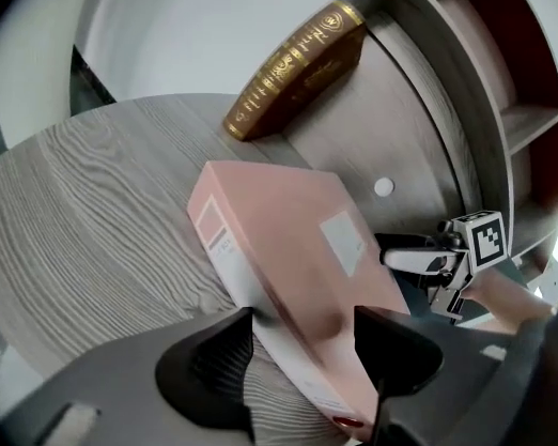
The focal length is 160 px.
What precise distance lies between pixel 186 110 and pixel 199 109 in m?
0.02

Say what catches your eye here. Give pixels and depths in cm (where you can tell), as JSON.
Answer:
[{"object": "pale label", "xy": [341, 243], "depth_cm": 15.1}, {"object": "pink box", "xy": [288, 250], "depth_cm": 10.4}, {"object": "wood-grain worktop", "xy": [86, 242]}]

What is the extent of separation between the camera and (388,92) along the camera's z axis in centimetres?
22.1

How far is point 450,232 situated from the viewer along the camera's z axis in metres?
0.16

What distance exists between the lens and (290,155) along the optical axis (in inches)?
12.50

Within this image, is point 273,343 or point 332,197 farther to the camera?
point 332,197

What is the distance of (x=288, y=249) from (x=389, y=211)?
0.38 m

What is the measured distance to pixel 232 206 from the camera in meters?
0.09

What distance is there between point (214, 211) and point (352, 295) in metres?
0.13

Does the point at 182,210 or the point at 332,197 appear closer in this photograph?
the point at 182,210

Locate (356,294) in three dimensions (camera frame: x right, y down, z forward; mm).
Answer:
(66, 62, 122)

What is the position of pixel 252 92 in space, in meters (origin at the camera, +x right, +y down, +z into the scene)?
(-0.037, -0.165, 0.177)

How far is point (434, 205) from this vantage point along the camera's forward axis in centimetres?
30.2

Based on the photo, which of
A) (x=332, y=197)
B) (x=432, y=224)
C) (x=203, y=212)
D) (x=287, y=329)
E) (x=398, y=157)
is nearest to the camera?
(x=287, y=329)

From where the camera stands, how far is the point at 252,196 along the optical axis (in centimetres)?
10.7

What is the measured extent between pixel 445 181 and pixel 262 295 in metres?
0.46

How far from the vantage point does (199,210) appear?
0.12m

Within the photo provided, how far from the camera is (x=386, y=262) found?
167 millimetres
